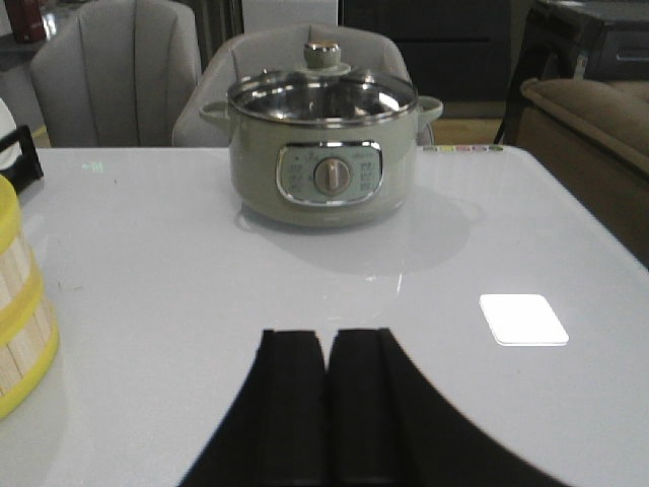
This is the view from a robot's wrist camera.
Figure out whether point (356, 176) or point (471, 333) is nearer the camera. Answer in a sentence.
Looking at point (471, 333) and point (356, 176), what sits nearer the lens is point (471, 333).

How far is it from point (185, 294) over to point (379, 462), in cm? Answer in a sentence.
As the crow flies, point (185, 294) to point (379, 462) is 44.8 centimeters.

In this picture, how far from the camera is point (293, 307), in cm? Answer in a sentence.
Looking through the camera, point (293, 307) is about 48.5 centimeters away.

